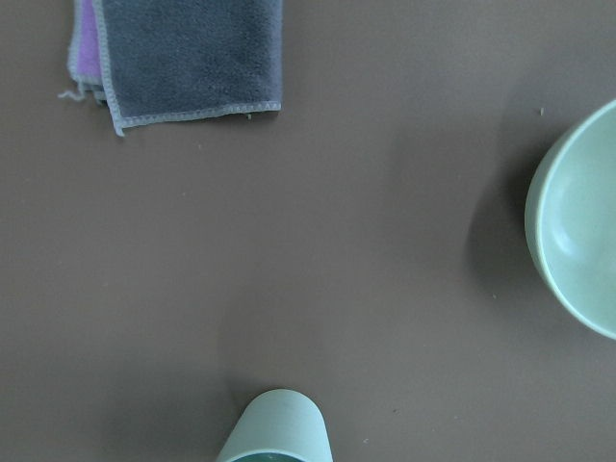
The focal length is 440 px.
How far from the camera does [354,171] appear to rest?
282 mm

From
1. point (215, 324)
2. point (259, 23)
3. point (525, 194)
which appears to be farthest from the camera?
point (215, 324)

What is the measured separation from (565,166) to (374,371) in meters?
0.175

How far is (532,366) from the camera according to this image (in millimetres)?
297

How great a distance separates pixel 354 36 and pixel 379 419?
252mm

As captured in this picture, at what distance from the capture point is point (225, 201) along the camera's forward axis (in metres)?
0.288

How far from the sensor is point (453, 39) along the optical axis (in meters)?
0.269

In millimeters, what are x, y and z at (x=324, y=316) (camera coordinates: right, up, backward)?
(10, -58, -297)

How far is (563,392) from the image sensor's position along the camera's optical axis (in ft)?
0.982

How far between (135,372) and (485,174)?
0.880 feet

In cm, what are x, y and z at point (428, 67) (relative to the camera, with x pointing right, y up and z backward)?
(7.3, 9.9, -27.1)

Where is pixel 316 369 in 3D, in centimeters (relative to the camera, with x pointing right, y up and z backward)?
(0.5, -9.5, -30.3)

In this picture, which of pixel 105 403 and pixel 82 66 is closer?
pixel 82 66

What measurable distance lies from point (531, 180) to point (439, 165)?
58mm

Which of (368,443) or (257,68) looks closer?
(257,68)

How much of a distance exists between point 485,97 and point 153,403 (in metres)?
0.299

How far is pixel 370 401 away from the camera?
30.5 centimetres

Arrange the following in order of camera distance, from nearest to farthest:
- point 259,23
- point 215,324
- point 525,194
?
point 259,23, point 525,194, point 215,324

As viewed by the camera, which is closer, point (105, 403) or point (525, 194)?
point (525, 194)

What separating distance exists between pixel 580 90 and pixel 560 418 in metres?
0.215

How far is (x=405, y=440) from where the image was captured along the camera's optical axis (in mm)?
308

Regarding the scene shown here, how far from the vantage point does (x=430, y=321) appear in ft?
0.969

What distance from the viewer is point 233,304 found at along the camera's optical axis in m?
0.298
